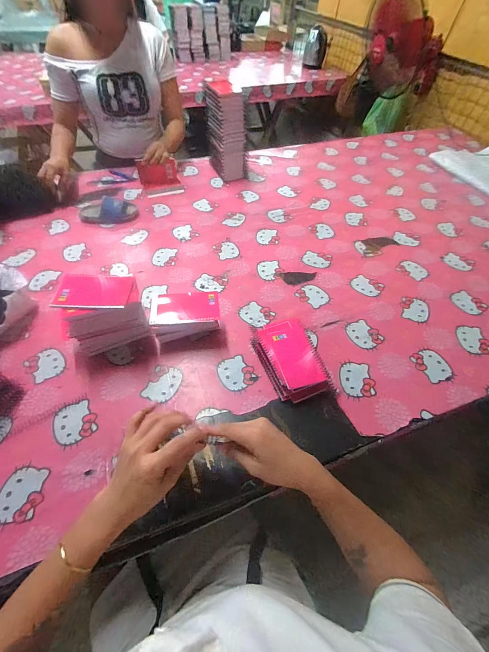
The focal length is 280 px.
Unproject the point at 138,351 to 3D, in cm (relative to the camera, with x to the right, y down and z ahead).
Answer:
(-23.8, 5.7, 63.4)

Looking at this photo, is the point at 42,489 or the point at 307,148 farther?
the point at 307,148

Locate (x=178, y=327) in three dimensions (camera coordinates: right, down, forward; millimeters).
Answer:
(-139, 2, 598)

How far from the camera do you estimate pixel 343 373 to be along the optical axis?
612 mm

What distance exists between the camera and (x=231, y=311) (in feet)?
2.308

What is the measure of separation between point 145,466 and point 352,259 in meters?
0.764

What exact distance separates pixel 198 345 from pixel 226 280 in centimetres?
21.7

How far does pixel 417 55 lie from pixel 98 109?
1590 mm

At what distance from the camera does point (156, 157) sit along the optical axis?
3.214 feet

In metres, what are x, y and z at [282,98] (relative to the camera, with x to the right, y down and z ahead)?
(0.279, -1.686, 2.090)

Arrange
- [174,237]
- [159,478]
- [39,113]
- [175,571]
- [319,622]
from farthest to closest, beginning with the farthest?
[39,113] > [174,237] > [175,571] > [159,478] > [319,622]

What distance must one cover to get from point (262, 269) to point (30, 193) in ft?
2.597

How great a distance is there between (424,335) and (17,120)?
7.583 feet

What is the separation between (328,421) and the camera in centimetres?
55.0

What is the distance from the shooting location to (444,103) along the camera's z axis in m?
1.559

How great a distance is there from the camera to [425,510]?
1.532 m

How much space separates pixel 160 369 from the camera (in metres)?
0.603

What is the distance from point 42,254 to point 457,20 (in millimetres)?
2280

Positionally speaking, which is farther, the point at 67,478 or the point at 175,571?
the point at 175,571

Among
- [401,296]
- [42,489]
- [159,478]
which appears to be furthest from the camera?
[401,296]

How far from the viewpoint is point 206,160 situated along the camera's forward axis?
47.33 inches

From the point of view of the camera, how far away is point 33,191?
908mm

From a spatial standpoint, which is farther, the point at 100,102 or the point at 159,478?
the point at 100,102
